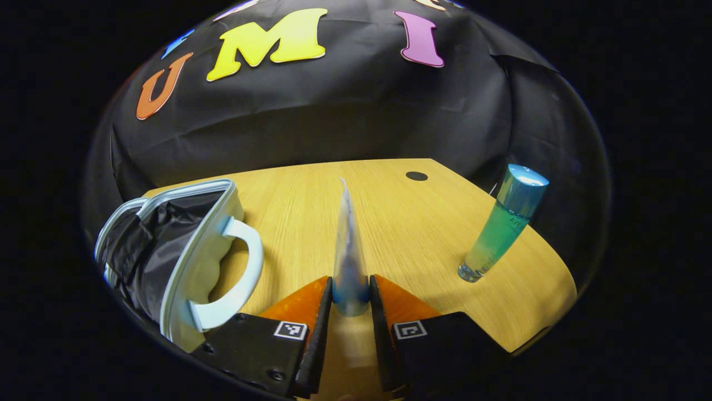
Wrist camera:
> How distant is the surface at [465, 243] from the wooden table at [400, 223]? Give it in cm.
9.7 cm or so.
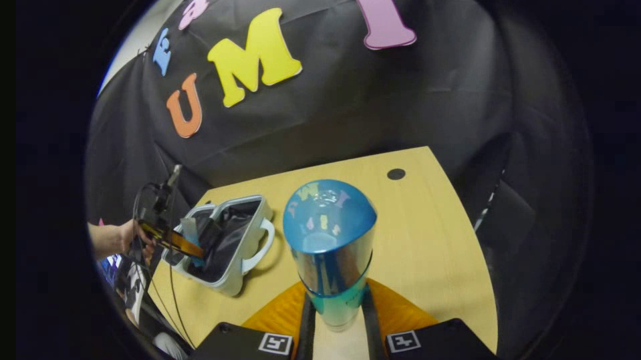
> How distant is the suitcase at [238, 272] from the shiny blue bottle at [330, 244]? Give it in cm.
39.1 cm or so.
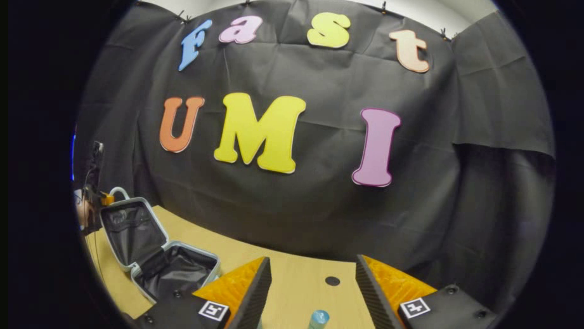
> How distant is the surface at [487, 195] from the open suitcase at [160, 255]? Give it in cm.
119.7 cm or so.
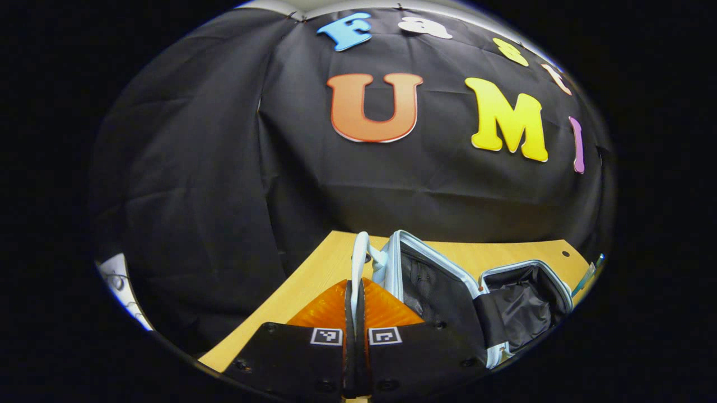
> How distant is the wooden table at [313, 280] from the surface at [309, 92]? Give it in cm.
60.3 cm or so.
